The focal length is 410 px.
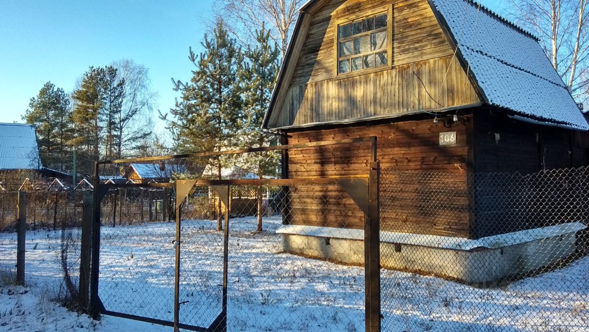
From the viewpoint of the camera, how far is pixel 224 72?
1727cm

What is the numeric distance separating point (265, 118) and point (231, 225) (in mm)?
9981

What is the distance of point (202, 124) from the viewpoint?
16.7 m

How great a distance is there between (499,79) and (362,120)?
3218 mm

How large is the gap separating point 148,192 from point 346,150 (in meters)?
15.0

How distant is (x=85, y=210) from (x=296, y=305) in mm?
3638

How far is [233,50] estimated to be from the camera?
17482mm

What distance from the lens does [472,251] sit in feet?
27.5

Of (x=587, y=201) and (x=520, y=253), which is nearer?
(x=520, y=253)

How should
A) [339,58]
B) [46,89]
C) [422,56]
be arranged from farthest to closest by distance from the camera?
[46,89] > [339,58] > [422,56]

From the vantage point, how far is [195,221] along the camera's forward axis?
20796 mm

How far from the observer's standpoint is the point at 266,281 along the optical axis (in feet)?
27.6

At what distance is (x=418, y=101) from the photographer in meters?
9.36

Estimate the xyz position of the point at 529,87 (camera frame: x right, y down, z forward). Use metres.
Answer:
(5.92, -1.98, 10.37)

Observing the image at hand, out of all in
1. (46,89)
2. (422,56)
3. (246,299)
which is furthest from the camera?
(46,89)

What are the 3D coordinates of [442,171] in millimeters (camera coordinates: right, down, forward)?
(3304, 129, 9161)

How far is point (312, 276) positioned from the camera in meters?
8.90

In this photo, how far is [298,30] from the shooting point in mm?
11599

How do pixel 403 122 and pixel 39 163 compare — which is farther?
pixel 39 163

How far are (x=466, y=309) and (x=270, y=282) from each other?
3.67 metres

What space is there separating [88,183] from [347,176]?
16882mm

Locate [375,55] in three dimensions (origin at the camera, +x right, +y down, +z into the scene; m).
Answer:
(2.04, -2.78, 10.38)
